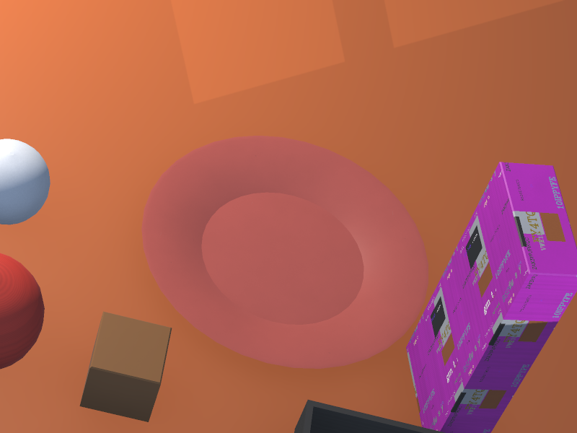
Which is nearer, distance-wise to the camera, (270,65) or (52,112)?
(52,112)

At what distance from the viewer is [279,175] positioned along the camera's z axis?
1213mm

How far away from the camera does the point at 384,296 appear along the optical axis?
116.2 cm

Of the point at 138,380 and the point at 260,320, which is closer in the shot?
the point at 138,380

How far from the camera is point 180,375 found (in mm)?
1093

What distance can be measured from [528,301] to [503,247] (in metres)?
0.037

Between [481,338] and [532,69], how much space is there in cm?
40.2

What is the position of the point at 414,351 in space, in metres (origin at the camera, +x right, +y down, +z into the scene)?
(0.084, 0.090, 1.135)

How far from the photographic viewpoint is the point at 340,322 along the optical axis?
114.4 cm

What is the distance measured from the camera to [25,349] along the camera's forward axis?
103.6 cm

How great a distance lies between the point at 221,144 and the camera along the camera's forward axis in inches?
47.60

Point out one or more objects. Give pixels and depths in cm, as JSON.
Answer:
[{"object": "cube", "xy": [126, 366], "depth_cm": 103.4}]

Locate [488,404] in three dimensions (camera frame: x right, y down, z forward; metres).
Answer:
(0.125, 0.117, 1.061)

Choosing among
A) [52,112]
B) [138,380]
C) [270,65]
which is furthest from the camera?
[270,65]

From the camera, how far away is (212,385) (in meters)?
1.094

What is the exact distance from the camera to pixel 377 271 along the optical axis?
1.179m

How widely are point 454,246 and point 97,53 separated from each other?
300 millimetres

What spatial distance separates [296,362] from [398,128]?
0.841ft
